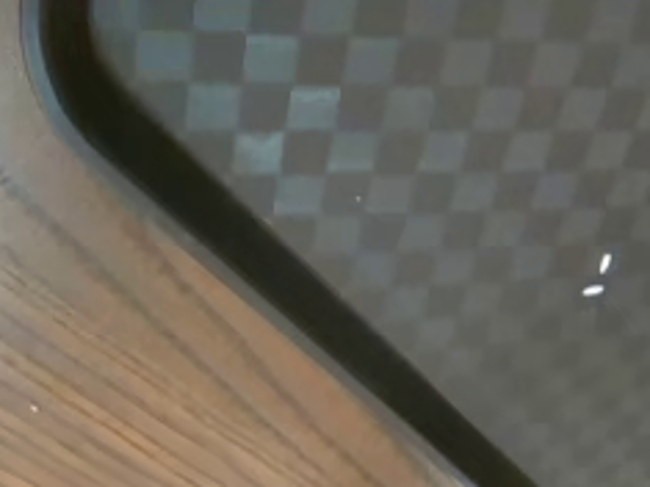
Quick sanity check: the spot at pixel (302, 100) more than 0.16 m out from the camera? yes
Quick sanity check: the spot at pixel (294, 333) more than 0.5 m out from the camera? no
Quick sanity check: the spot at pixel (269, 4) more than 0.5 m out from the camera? no
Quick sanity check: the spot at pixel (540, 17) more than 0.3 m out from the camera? no
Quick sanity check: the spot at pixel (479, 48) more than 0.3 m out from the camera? no
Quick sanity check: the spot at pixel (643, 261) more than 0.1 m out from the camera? yes
